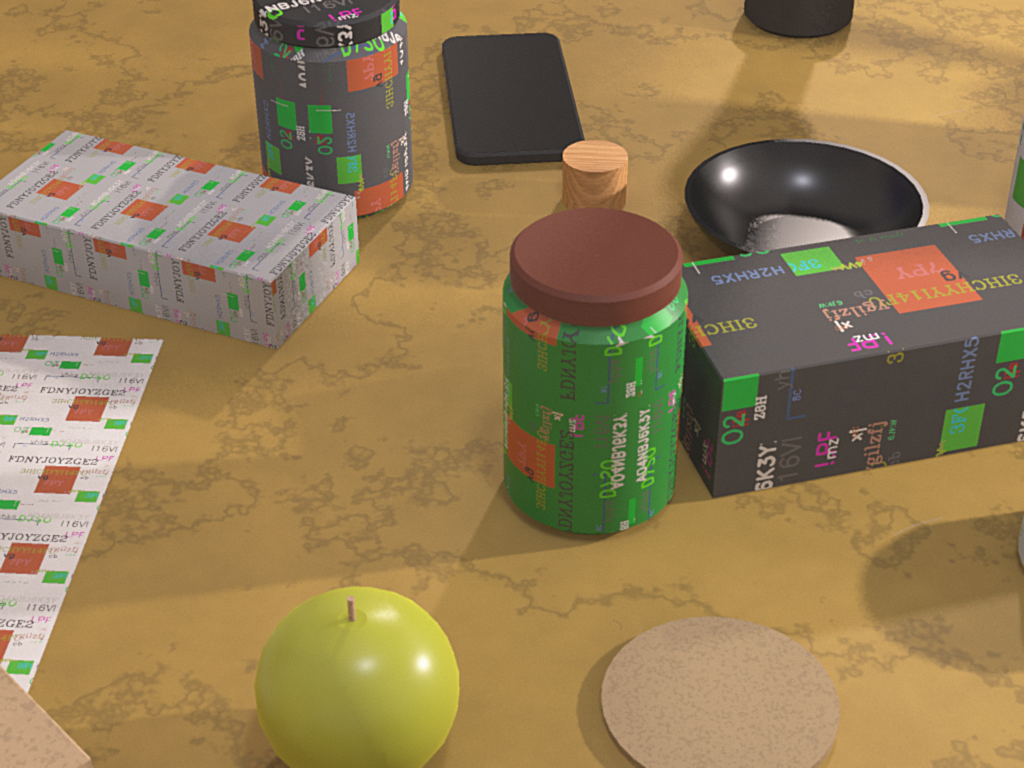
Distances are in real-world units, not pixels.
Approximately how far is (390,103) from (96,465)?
0.26 m

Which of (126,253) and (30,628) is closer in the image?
(30,628)

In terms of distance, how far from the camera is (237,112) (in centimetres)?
108.7

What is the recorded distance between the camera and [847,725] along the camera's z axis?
688 millimetres

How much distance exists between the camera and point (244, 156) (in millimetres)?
1043

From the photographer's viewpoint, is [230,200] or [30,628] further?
[230,200]

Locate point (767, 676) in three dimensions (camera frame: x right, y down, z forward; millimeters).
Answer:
(100, 115, 704)

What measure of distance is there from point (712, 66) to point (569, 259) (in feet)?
1.48

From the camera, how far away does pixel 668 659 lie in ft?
2.33

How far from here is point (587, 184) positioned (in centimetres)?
97.7

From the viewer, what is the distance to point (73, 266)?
91.4 centimetres

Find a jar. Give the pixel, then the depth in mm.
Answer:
(334,97), 933 mm

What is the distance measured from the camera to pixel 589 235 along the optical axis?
2.419 ft

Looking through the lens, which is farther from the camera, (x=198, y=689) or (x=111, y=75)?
(x=111, y=75)

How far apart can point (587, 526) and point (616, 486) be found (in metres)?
0.02

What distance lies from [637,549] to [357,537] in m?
0.12

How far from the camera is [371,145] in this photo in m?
0.96

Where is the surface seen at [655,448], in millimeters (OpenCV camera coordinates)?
(60, 27, 754)

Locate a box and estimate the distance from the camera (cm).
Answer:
(175, 237), 89.5 cm
